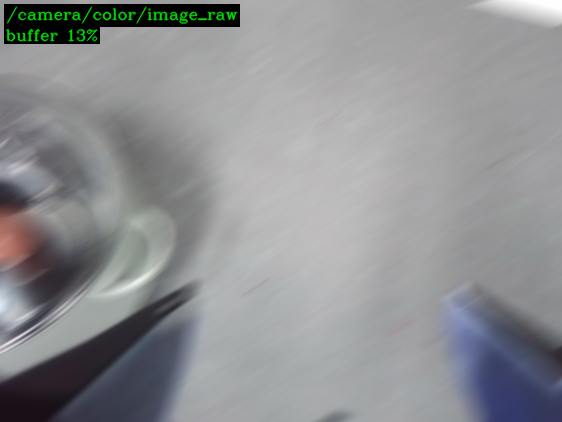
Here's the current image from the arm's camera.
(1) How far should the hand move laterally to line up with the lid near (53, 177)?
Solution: left: 26 cm
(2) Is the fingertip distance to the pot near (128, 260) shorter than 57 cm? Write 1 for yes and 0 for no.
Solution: 1
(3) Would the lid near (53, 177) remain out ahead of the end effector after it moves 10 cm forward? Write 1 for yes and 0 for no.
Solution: 1
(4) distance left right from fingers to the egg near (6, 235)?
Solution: left: 27 cm
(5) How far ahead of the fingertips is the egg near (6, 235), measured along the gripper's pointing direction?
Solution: 25 cm
